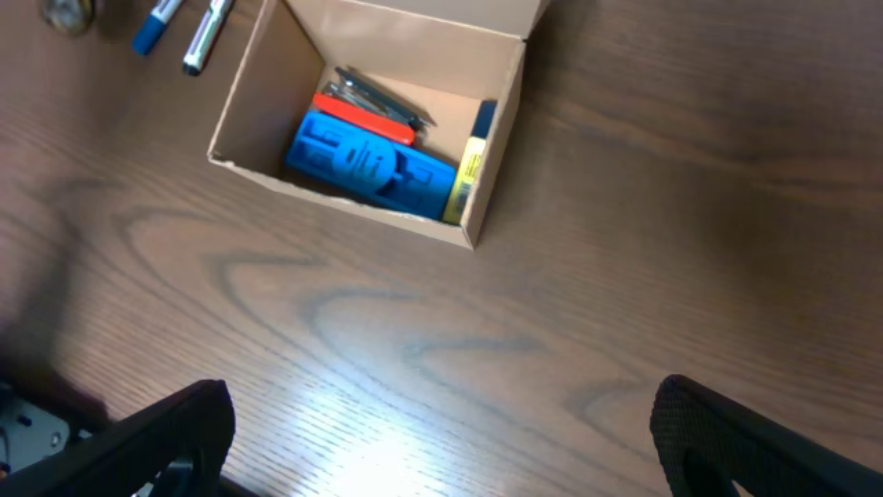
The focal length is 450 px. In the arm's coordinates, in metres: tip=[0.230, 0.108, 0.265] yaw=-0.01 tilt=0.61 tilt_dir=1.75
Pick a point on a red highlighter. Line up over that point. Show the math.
Red highlighter: at (375, 123)
Spot straight below the gripper: (483, 347)
Error right in the picture ≈ -0.087 m
Error up in the picture ≈ 0.186 m
Picture right, in the arm's axes = (cos(yaw), sin(yaw)) = (cos(-0.01), sin(-0.01)) = (1.000, -0.010)
Picture up, in the arm's axes = (-sin(yaw), cos(yaw)) = (0.010, 1.000)
Move = error right * picture right + error up * picture up = -0.087 * (1.000, -0.010) + 0.186 * (0.010, 1.000) = (-0.085, 0.187) m
New position = tip + move = (0.230, 0.108) + (-0.085, 0.187) = (0.145, 0.295) m
Length of the move = sqrt((-0.085)^2 + 0.187^2) = 0.205 m
Lined up before the move (within 0.02 m)? 0.205 >= 0.02, so no
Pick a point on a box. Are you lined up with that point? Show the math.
Box: at (436, 49)
Spot straight below the gripper: (483, 347)
Error right in the picture ≈ -0.030 m
Error up in the picture ≈ 0.224 m
Picture right, in the arm's axes = (cos(yaw), sin(yaw)) = (cos(-0.01), sin(-0.01)) = (1.000, -0.010)
Picture up, in the arm's axes = (-sin(yaw), cos(yaw)) = (0.010, 1.000)
Move = error right * picture right + error up * picture up = -0.030 * (1.000, -0.010) + 0.224 * (0.010, 1.000) = (-0.028, 0.224) m
New position = tip + move = (0.230, 0.108) + (-0.028, 0.224) = (0.202, 0.332) m
Length of the move = sqrt((-0.028)^2 + 0.224^2) = 0.226 m
Lined up (within 0.02 m)? 0.226 >= 0.02, so no
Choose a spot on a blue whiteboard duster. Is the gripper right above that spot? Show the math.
Blue whiteboard duster: at (338, 152)
Spot straight below the gripper: (483, 347)
Error right in the picture ≈ -0.118 m
Error up in the picture ≈ 0.160 m
Picture right, in the arm's axes = (cos(yaw), sin(yaw)) = (cos(-0.01), sin(-0.01)) = (1.000, -0.010)
Picture up, in the arm's axes = (-sin(yaw), cos(yaw)) = (0.010, 1.000)
Move = error right * picture right + error up * picture up = -0.118 * (1.000, -0.010) + 0.160 * (0.010, 1.000) = (-0.116, 0.161) m
New position = tip + move = (0.230, 0.108) + (-0.116, 0.161) = (0.114, 0.269) m
Length of the move = sqrt((-0.116)^2 + 0.161^2) = 0.198 m
Lined up (within 0.02 m)? 0.198 >= 0.02, so no
